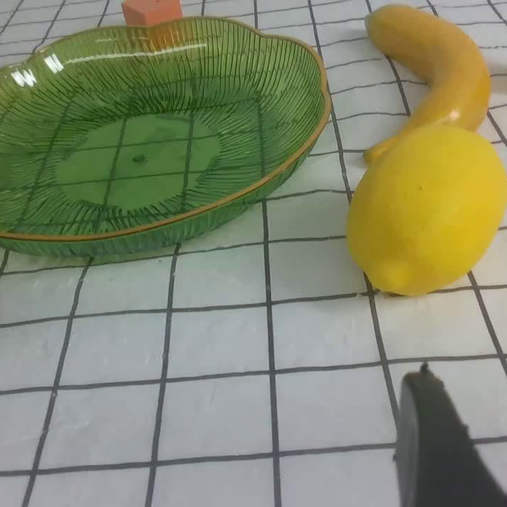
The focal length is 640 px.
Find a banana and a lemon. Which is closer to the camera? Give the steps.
Banana: at (420, 41), depth ~ 42.0 cm
Lemon: at (429, 196), depth ~ 25.7 cm
Comparison: 25.7 < 42.0
Answer: lemon
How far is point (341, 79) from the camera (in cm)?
45.3
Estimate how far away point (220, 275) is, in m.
0.321
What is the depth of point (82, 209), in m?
0.381
